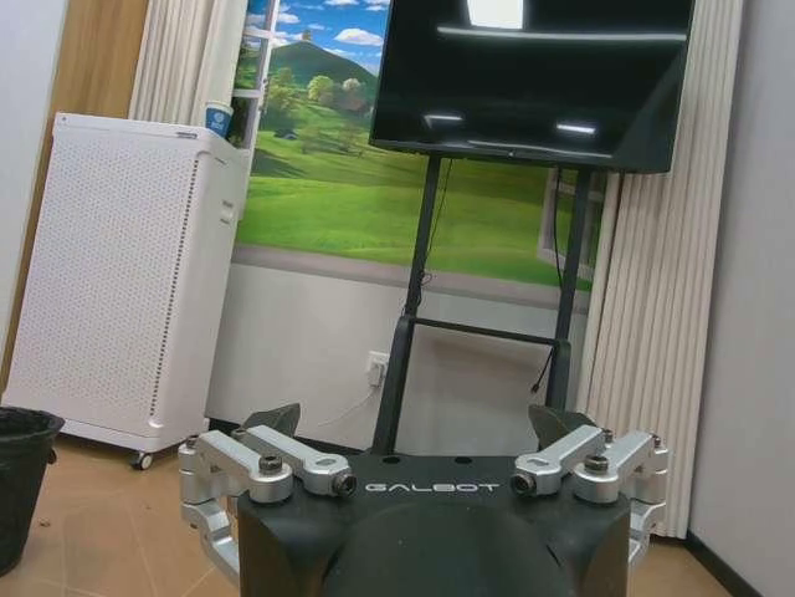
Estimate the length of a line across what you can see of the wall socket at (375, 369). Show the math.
Actual span ≈ 13.5 cm
Edges: (372, 387), (379, 352)
Span in pixels = √((379 - 372)² + (387 - 352)²) = 36 px
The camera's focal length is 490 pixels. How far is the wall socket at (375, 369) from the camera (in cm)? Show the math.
Depth = focal length · actual span / span in pixels = 490 · 13.5 / 36 = 183.8 cm
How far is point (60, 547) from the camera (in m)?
0.997
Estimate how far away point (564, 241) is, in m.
1.758
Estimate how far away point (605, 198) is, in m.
1.657
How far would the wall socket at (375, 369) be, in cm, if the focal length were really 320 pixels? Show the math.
Depth = focal length · actual span / span in pixels = 320 · 13.5 / 36 = 120.0 cm
